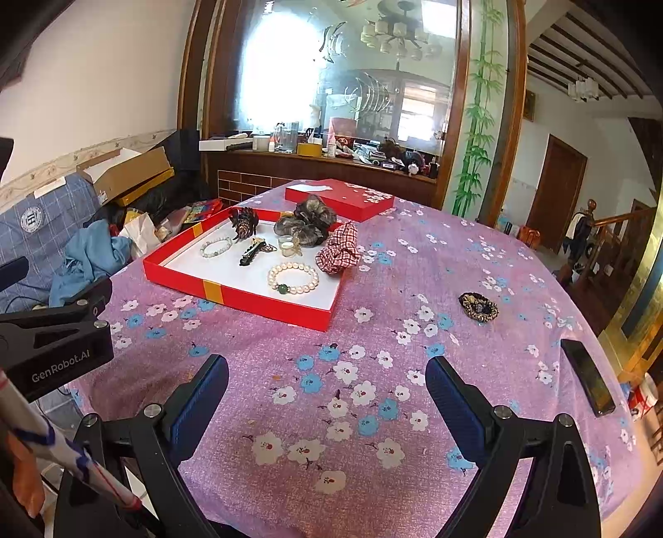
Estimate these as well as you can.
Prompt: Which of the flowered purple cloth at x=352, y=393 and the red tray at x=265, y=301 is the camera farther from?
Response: red tray

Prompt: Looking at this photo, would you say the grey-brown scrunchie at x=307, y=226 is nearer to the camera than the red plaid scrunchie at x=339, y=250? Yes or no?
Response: no

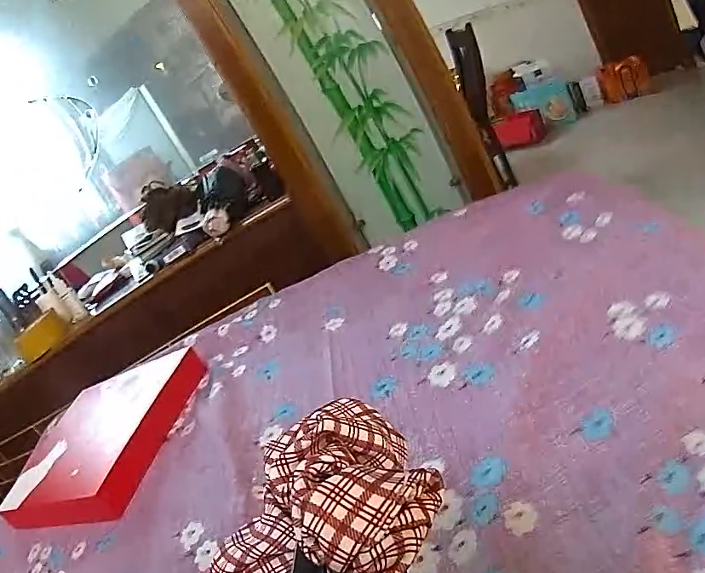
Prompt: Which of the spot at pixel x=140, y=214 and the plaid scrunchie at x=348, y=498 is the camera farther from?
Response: spot at pixel x=140, y=214

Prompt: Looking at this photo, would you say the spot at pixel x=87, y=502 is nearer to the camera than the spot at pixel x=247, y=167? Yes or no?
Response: yes

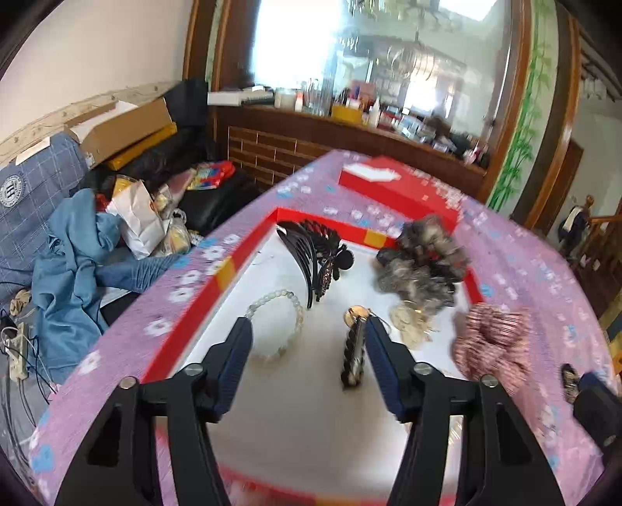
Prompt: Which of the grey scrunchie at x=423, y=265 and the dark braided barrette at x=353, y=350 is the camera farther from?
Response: grey scrunchie

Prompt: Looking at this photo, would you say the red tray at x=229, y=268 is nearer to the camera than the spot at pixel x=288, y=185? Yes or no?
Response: yes

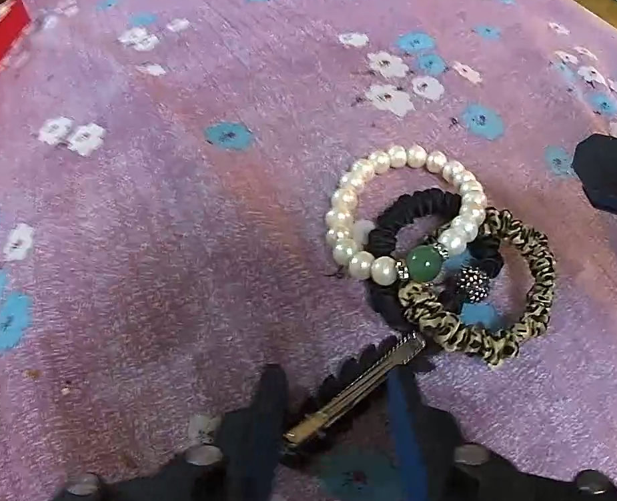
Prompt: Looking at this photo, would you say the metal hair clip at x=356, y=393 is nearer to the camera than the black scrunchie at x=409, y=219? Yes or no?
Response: yes

